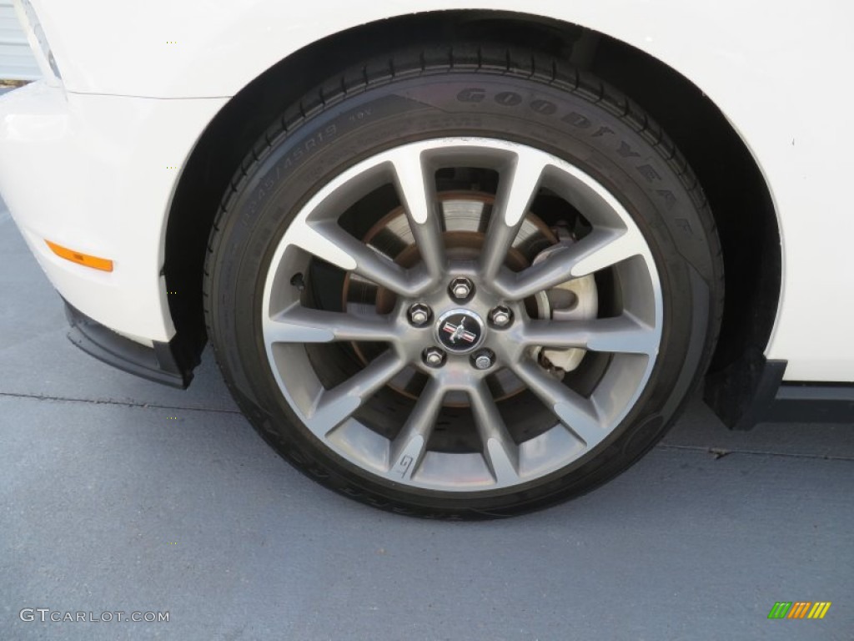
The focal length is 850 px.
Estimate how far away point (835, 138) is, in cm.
100.7
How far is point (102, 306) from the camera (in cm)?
120.1
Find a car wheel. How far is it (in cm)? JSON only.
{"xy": [461, 285], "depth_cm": 115.7}
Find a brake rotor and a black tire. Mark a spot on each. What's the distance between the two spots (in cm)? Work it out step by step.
Brake rotor: at (457, 248), depth ≈ 123.8 cm
Black tire: at (486, 113), depth ≈ 104.8 cm
Difference across the image ≈ 15.4 cm
Depth difference = 123.8 − 104.8 = 19.0 cm
Total distance = √(difference across the image² + depth difference²) = √(15.4² + 19.0²) = 24.5 cm
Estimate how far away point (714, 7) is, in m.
0.966
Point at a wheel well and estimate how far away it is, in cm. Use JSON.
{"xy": [505, 28], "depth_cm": 112.2}
